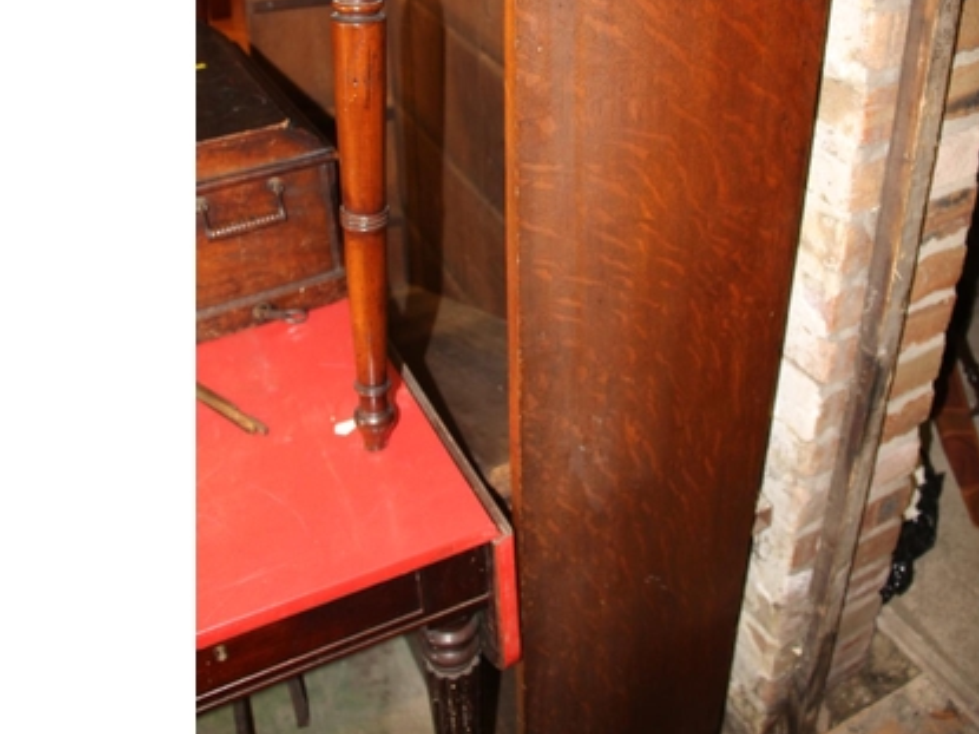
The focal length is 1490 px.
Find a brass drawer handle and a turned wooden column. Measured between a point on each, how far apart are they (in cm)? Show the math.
Brass drawer handle: pixel (248, 220), depth ≈ 181.5 cm
Turned wooden column: pixel (364, 90), depth ≈ 144.5 cm
Gap across the image ≈ 23.7 cm
Depth gap = 181.5 − 144.5 = 37.0 cm
Total distance = √(gap across the image² + depth gap²) = √(23.7² + 37.0²) = 43.9 cm
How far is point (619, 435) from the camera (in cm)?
161.3
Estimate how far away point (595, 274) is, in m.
1.50
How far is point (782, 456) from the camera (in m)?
1.88
